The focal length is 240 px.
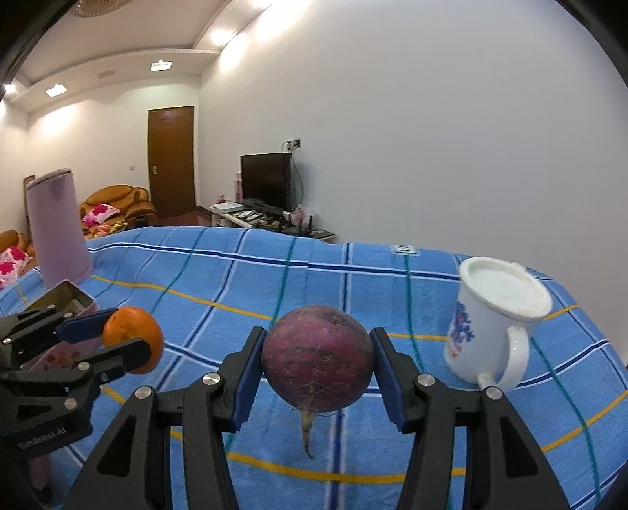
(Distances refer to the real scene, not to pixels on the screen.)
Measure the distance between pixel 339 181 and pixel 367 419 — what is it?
57.65 inches

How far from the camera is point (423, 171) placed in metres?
1.029

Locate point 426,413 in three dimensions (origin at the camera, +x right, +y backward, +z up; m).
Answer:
(0.035, -0.061, -0.045)

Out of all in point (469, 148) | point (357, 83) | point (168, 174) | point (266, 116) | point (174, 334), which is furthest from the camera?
point (168, 174)

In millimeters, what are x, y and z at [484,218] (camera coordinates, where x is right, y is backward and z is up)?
(742, -864, 231)

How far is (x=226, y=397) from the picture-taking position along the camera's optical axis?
7.0 cm

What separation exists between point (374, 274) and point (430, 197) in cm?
95.6

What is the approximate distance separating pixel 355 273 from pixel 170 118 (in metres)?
4.593

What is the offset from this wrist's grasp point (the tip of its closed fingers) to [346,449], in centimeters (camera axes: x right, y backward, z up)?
(2.0, -0.6, -9.0)

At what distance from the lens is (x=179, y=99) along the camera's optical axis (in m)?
2.951

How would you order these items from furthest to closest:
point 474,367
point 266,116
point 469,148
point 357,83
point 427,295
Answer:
point 266,116
point 357,83
point 469,148
point 427,295
point 474,367

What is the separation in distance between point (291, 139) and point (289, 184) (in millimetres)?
392

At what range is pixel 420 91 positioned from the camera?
86.8 cm

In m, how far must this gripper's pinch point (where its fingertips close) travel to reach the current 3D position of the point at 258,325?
0.149

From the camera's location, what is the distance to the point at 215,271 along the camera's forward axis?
322 mm

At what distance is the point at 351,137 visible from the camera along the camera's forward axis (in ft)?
4.200

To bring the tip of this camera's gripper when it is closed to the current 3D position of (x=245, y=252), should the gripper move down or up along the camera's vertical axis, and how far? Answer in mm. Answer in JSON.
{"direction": "up", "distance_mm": 63}

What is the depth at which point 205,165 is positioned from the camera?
3.327 metres

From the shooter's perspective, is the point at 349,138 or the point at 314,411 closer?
the point at 314,411

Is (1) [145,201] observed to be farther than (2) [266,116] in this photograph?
Yes

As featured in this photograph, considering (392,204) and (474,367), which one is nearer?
(474,367)

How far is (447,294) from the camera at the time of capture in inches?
10.87

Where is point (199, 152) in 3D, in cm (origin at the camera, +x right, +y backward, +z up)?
(-203.2, -346.6, 204.6)

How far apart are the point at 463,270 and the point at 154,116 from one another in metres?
4.707

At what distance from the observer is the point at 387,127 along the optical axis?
3.550 feet

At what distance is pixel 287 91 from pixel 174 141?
2.962m

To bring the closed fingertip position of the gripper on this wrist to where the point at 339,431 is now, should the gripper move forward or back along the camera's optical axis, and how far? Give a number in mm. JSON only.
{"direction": "forward", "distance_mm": 21}
